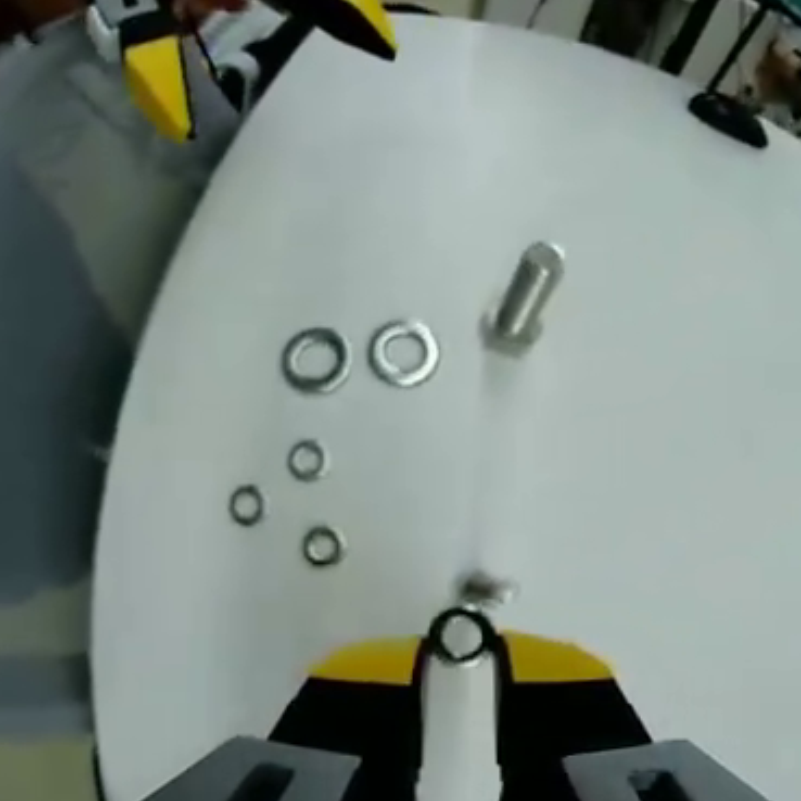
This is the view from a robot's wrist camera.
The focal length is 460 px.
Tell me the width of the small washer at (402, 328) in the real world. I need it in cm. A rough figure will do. 3 cm
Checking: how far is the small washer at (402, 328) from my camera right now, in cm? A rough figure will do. 24 cm
